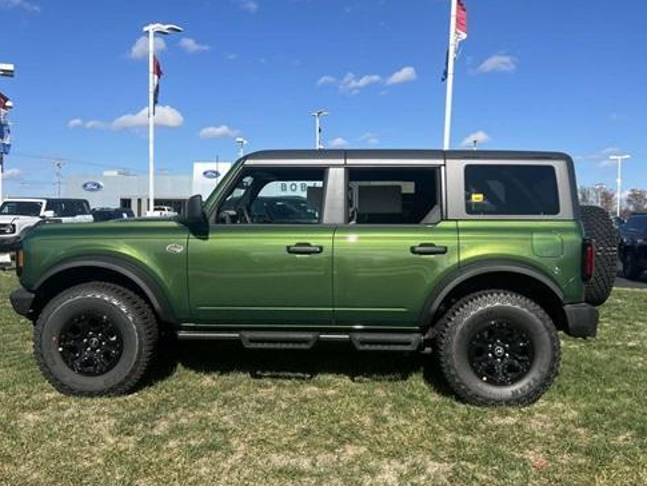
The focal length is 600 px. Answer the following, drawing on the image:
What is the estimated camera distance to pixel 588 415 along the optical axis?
170 inches

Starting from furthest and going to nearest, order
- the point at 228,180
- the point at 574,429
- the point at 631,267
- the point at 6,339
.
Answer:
the point at 631,267 → the point at 6,339 → the point at 228,180 → the point at 574,429

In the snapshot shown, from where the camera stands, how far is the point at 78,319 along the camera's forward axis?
4.67m

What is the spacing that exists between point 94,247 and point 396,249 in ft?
7.74

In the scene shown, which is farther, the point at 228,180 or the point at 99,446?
the point at 228,180

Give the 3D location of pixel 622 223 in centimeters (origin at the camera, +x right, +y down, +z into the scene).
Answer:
(837, -54, 1694)

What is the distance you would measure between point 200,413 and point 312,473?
3.93 ft

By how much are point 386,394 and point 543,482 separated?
1.56 m

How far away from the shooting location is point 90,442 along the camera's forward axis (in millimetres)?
3813

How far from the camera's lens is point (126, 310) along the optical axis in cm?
462

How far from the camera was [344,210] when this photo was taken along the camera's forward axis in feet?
15.5

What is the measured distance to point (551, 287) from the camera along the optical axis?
4.49 metres

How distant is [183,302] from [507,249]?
8.22 ft

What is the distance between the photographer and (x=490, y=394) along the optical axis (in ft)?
14.7

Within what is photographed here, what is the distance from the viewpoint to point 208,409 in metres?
4.41

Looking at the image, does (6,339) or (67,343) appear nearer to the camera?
(67,343)

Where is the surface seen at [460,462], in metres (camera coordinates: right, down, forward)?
(0.82, 1.31, 3.61)

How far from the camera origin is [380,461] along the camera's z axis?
11.9 ft

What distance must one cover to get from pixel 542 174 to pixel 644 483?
232 centimetres

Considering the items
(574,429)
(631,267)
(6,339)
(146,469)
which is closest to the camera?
(146,469)

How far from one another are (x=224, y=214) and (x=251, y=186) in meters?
0.35

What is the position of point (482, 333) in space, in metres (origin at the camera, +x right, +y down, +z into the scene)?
(1.19, 0.68, 4.52)

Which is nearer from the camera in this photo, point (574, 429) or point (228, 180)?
point (574, 429)
